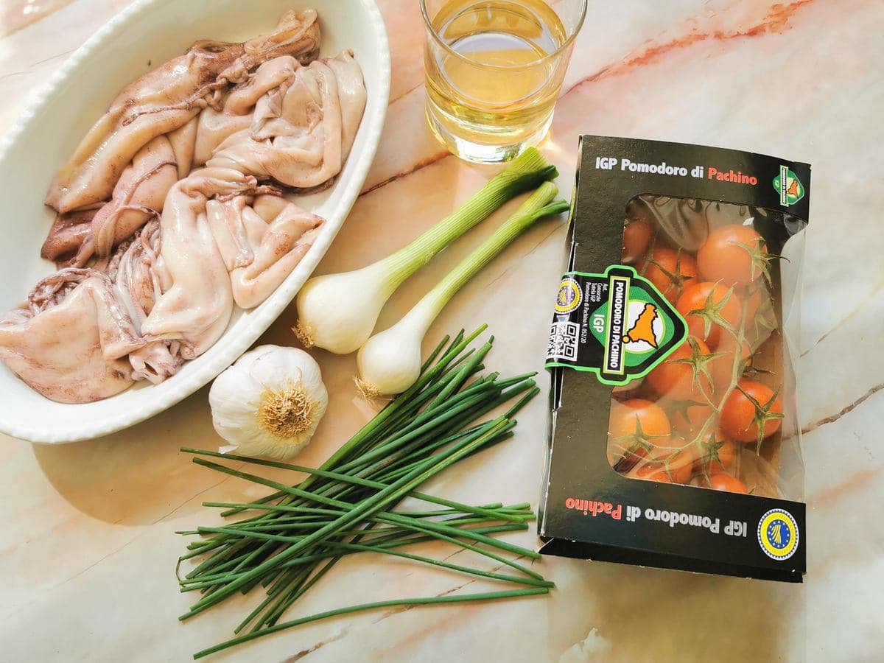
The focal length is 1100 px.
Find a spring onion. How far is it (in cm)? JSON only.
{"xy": [375, 283], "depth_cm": 51.9}
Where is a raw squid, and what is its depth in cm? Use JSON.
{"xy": [171, 105], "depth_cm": 53.0}
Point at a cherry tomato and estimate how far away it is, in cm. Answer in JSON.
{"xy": [732, 255], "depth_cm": 46.7}
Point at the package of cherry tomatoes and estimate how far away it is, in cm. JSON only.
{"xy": [680, 362], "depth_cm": 45.6}
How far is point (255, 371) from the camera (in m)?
0.489
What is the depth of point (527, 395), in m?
0.525
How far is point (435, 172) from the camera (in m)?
0.563
